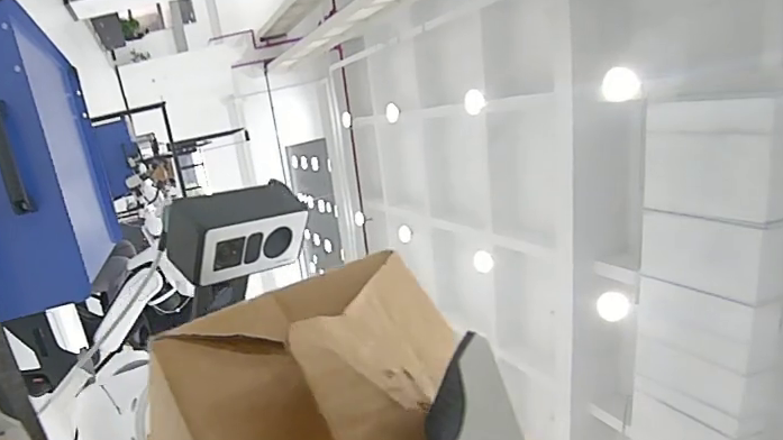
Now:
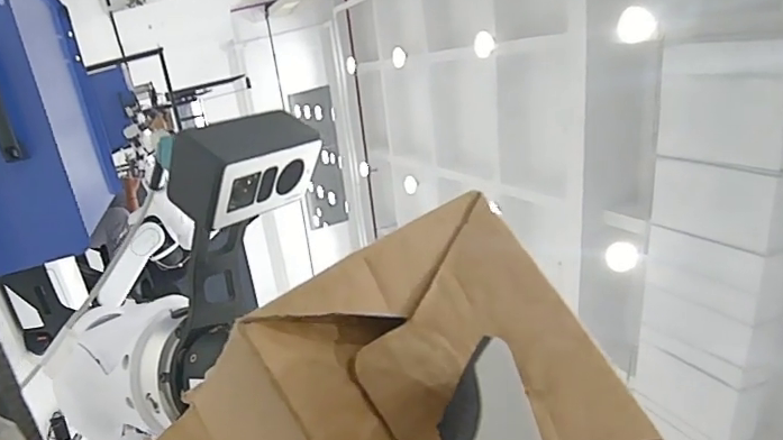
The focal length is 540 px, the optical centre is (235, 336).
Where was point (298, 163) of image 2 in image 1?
[283, 230]
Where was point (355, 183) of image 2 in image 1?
[351, 232]
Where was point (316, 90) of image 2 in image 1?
[312, 142]
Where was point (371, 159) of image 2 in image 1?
[366, 209]
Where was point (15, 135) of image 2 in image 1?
[25, 189]
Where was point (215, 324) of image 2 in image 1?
hidden
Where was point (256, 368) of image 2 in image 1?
moved
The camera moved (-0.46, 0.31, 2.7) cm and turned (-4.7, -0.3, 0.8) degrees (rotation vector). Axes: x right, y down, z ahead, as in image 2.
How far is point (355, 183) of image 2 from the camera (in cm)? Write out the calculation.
Same point in image 1: (351, 232)
Lens distortion: small
Corrected for the turn = (351, 232) rotated by (4.7, 0.3, -0.8) degrees = (354, 183)
Shift in x = 354 - 355 = -1 px, too small to triangulate
Depth ~ 714.3 cm
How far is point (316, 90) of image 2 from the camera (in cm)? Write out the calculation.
Same point in image 1: (312, 142)
Lens distortion: small
Corrected for the turn = (312, 142) rotated by (4.7, 0.3, -0.8) degrees = (314, 89)
Shift in x = 314 - 316 = -2 px, too small to triangulate
Depth ~ 695.9 cm
